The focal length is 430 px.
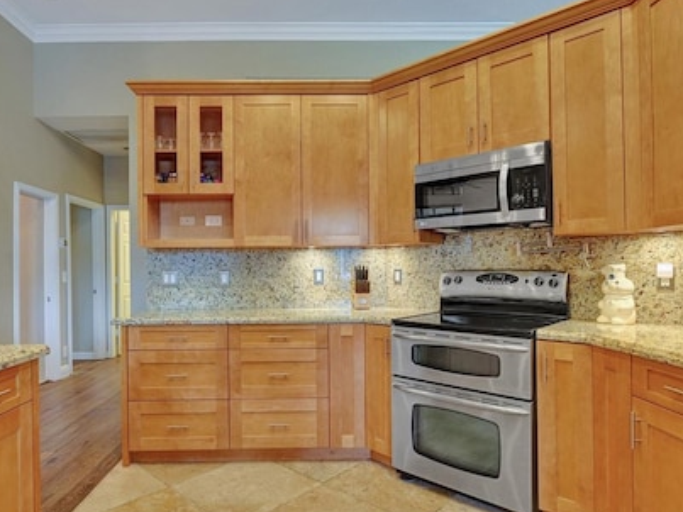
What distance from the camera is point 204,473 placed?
2526mm

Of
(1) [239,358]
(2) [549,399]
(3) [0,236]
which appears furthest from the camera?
(3) [0,236]

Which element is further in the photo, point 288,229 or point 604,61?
point 288,229

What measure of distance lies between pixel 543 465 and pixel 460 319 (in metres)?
0.83

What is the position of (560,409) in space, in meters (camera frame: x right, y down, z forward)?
(1.00, 0.72, 2.06)

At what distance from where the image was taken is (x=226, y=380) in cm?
267

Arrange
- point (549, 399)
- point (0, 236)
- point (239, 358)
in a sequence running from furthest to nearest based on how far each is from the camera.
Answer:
point (0, 236)
point (239, 358)
point (549, 399)

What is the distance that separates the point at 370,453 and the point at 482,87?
2332mm

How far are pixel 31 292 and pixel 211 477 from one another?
3.28 metres

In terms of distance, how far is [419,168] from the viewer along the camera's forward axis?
9.19 feet

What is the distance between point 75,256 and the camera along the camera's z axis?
545 centimetres

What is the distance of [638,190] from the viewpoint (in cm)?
211

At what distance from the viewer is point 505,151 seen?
2481mm

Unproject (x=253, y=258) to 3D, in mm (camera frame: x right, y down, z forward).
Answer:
(-687, 26, 3278)

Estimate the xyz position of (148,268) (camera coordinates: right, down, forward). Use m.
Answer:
(-1.50, 0.10, 3.25)

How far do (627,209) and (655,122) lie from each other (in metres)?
0.39

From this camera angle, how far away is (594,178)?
7.42ft

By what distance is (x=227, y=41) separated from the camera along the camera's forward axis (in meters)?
3.52

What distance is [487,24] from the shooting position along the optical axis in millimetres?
3611

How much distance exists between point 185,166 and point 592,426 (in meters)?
2.79

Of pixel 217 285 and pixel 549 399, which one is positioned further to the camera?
pixel 217 285

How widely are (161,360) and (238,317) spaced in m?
0.54

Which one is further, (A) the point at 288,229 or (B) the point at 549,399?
(A) the point at 288,229
